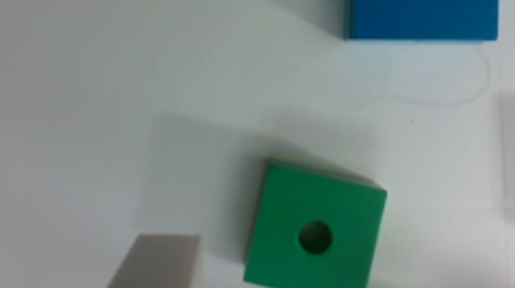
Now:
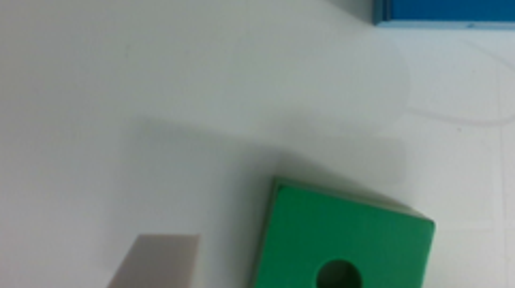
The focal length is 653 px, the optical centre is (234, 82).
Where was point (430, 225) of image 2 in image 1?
[384, 193]
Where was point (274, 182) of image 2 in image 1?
[267, 162]
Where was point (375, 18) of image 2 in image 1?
[345, 35]
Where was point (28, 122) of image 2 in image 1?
[79, 118]
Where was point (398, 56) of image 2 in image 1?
[364, 64]
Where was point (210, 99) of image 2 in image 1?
[218, 99]
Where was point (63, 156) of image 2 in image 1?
[106, 144]
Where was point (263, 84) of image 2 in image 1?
[259, 87]
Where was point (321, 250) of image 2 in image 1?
[302, 213]
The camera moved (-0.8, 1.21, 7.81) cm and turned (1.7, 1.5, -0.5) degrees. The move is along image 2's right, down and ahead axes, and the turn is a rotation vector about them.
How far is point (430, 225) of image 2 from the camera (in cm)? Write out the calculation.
In image 1: (384, 193)
Lens distortion: small
With the camera's turn undone = (384, 193) rotated by (-1.7, -1.5, 0.5) degrees = (366, 214)
Parallax in x = 366 - 430 = -64 px
Pixels from centre = 366 - 234 = 132 px
Depth = (focal length * move right - pixels from centre * move ahead) / parallax = (653 * (-0.8) - 132 * 7.81) / (-64) = (-522.4 - 1030.92) / (-64) = -1553.32 / (-64) = 24.3 cm
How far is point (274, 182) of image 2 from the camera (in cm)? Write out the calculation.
In image 1: (267, 162)
Lens distortion: small
With the camera's turn undone = (267, 162) rotated by (-1.7, -1.5, 0.5) degrees = (249, 182)
Parallax in x = 249 - 274 = -25 px
Pixels from centre = 249 - 234 = 15 px
Depth = (focal length * move right - pixels from centre * move ahead) / parallax = (653 * (-0.8) - 15 * 7.81) / (-25) = (-522.4 - 117.15) / (-25) = -639.55 / (-25) = 25.6 cm
